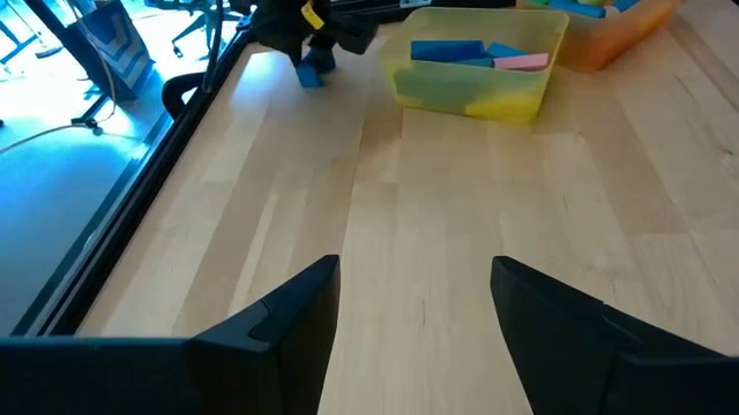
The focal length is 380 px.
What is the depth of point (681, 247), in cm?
28.3
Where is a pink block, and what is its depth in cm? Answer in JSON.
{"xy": [527, 62], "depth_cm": 40.5}
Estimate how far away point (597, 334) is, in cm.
6.2
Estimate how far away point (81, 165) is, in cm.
211.6
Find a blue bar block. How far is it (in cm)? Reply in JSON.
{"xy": [434, 51], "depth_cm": 43.9}
